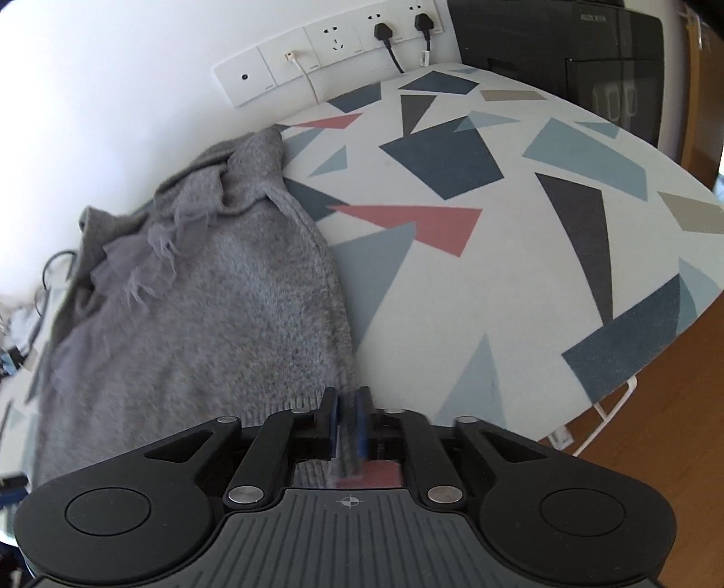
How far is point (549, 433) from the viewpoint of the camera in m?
0.137

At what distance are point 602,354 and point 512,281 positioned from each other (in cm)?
7.3

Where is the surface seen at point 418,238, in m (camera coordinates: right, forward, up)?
(0.053, 0.241, 0.058)

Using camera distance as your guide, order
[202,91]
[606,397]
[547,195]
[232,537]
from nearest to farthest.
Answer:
[232,537], [606,397], [547,195], [202,91]

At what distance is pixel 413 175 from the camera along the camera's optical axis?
11.49 inches

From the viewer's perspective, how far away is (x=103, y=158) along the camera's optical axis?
48.1 centimetres

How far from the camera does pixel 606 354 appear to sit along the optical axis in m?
0.145

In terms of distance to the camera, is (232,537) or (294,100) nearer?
(232,537)

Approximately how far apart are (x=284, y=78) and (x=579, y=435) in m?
0.639

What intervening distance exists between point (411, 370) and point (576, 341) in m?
0.097

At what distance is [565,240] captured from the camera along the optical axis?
0.196 metres

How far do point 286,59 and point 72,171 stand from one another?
1.554 feet

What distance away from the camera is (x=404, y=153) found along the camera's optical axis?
1.057ft

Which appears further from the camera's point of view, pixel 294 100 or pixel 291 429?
pixel 294 100

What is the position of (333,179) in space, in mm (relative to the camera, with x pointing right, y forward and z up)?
(-13, 331, 143)

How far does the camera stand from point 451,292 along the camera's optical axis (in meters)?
0.204

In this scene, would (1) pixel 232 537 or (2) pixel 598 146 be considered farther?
(2) pixel 598 146

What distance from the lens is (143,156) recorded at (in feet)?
1.680

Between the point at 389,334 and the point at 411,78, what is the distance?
515mm

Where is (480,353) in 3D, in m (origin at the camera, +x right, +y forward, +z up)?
(0.073, 0.175, -0.020)

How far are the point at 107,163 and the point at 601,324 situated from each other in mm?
763

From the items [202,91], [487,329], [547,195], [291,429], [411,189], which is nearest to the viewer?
[291,429]

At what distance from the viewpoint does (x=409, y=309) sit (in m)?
0.207
